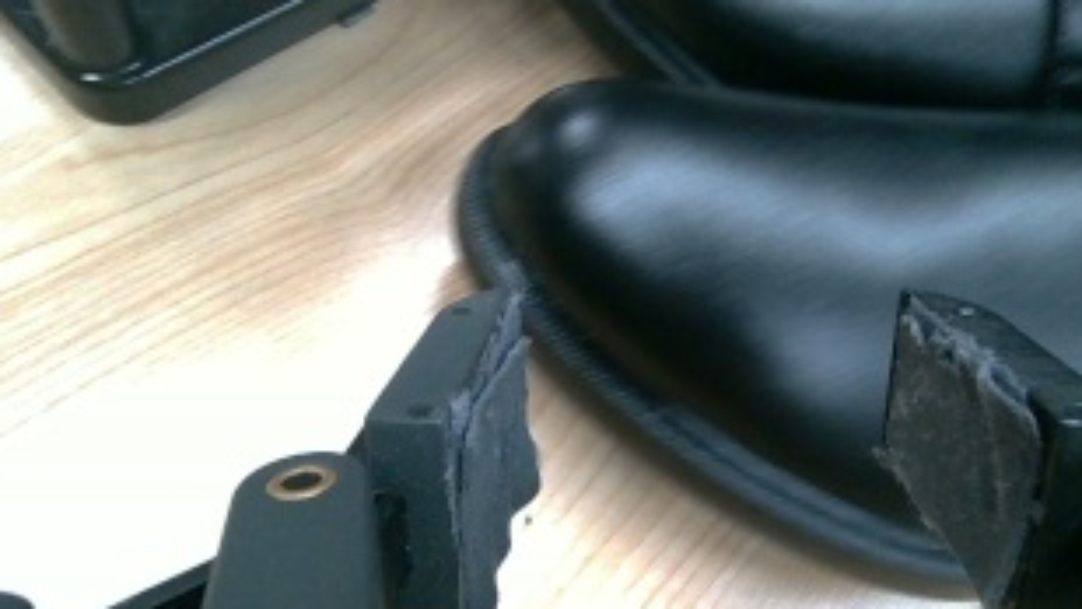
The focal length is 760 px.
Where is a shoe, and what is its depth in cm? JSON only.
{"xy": [709, 222], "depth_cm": 15.9}
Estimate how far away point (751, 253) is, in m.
0.159
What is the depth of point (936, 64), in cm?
19.6
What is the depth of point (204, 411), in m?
0.161
